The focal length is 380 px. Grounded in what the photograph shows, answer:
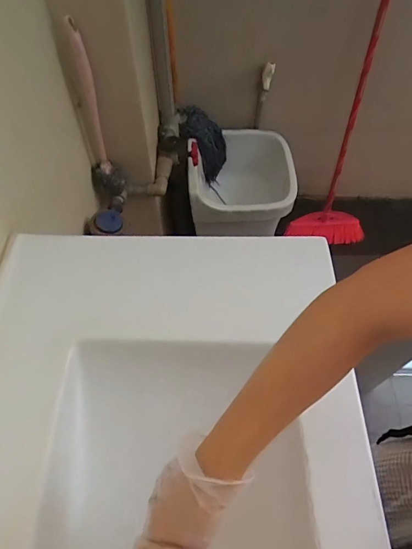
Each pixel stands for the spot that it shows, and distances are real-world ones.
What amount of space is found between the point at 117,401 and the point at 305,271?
31.3 centimetres

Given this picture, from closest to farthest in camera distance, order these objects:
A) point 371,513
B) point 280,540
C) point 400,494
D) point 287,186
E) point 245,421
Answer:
point 245,421 → point 371,513 → point 280,540 → point 400,494 → point 287,186

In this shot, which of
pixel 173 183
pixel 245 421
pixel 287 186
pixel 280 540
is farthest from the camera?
pixel 287 186

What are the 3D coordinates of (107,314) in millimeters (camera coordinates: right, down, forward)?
(-126, 51, 486)

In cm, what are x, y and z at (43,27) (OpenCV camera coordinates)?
(-27.7, -42.2, 64.9)

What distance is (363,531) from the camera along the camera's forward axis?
0.361m

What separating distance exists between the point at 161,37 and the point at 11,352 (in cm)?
72.7

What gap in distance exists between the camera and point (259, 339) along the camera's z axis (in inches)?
22.42

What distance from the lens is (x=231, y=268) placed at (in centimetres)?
55.8

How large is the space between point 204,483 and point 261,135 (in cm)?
110.5

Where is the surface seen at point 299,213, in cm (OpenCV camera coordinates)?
(36.9, -24.3, 150.6)

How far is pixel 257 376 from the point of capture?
1.080ft

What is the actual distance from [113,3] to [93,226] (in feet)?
1.365

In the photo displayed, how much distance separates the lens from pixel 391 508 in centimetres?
50.7

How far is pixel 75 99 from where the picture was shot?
0.771m

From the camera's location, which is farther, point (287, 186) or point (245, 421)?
point (287, 186)

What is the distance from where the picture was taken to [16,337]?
0.463 metres

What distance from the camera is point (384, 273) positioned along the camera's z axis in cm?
28.3

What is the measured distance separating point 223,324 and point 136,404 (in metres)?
0.170

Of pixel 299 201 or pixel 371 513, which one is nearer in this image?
pixel 371 513

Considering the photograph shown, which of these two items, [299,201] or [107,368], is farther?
[299,201]

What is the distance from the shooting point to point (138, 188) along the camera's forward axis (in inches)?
38.78

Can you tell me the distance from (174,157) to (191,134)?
16.5cm
